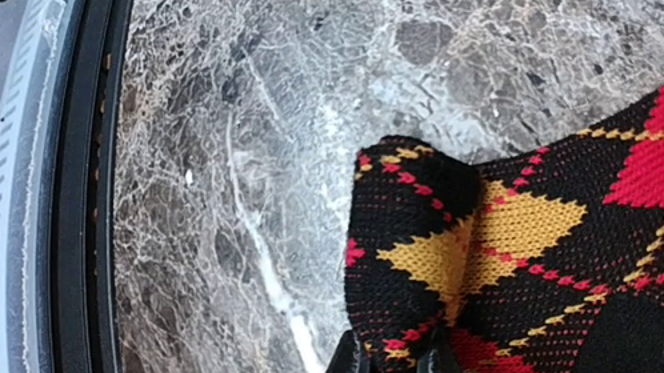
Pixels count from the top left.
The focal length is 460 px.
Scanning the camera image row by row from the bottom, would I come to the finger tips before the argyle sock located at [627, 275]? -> yes
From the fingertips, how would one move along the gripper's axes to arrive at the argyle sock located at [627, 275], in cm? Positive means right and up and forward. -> 5.2, 1.7, 0.4
